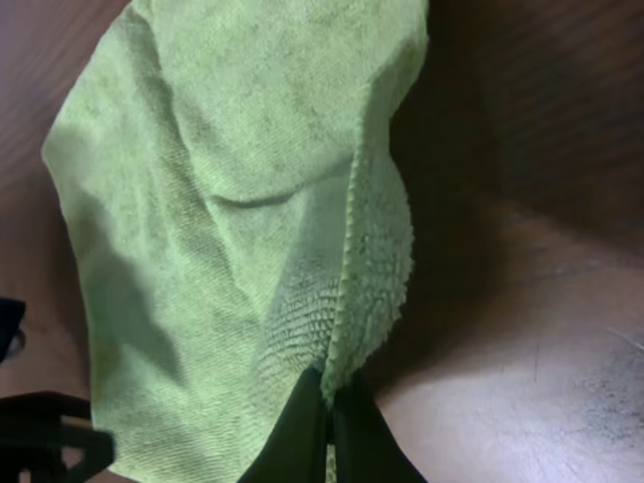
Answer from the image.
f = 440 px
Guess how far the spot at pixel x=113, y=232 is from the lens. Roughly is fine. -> Approx. 27 centimetres
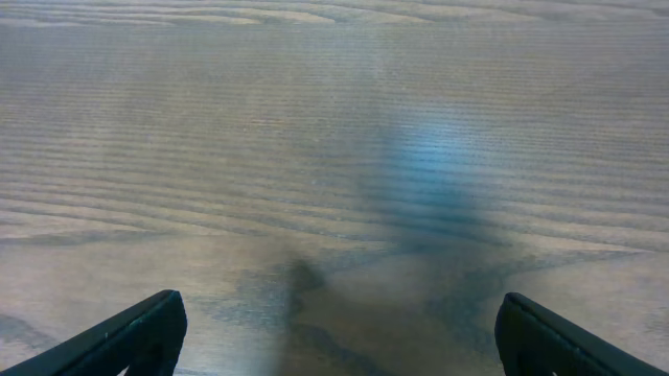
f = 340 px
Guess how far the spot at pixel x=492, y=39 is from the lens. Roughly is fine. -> Approx. 25 centimetres
